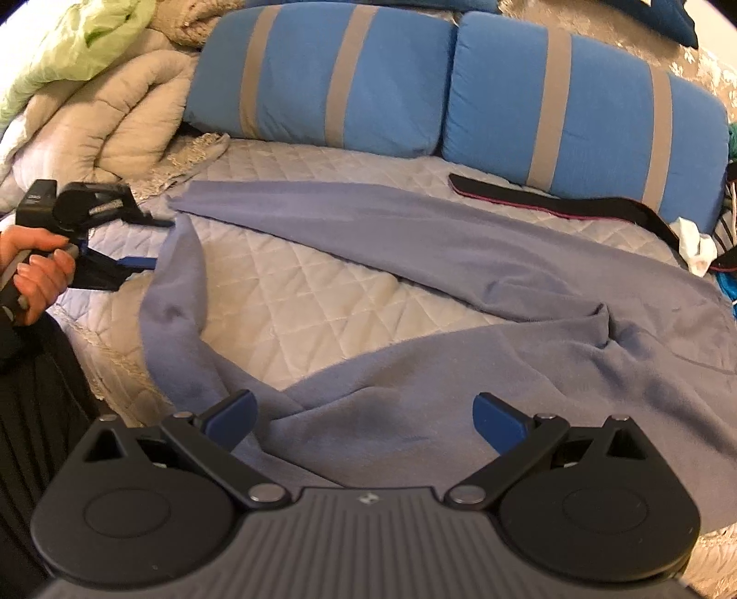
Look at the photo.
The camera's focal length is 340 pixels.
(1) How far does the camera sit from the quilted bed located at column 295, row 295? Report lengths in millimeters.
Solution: 319
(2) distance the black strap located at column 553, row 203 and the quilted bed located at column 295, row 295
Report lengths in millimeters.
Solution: 432
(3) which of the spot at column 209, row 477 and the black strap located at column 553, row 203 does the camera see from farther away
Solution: black strap located at column 553, row 203
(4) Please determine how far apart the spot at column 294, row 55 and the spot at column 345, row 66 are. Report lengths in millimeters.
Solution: 114
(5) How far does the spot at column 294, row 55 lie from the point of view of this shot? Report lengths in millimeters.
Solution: 530
